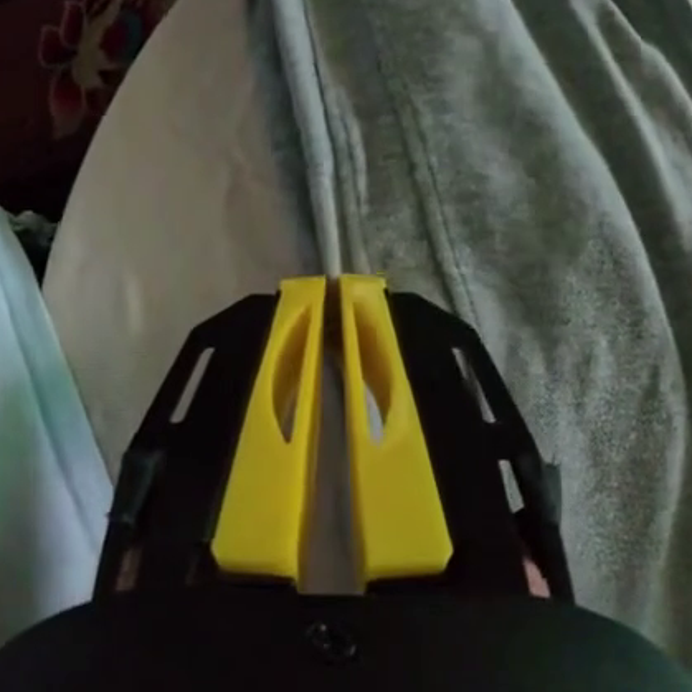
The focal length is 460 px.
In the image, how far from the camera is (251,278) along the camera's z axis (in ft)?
0.71

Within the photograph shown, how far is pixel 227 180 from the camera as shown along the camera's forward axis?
221 millimetres

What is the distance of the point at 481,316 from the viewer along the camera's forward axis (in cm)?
20.9

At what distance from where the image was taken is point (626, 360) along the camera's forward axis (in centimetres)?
21.5

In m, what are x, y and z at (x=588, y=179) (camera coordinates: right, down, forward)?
(0.128, -0.083, 0.211)

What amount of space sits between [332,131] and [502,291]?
4.41 inches

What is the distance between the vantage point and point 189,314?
0.713 ft

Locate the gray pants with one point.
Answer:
(522, 175)

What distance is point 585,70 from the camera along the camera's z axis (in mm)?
215

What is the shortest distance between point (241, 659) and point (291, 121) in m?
0.23

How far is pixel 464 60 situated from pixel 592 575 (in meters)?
0.27

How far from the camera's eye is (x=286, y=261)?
0.21 metres

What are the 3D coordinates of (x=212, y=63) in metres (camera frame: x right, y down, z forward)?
(-0.076, -0.158, 0.223)

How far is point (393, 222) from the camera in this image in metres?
0.21

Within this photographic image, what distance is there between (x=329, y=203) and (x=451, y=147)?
0.07m
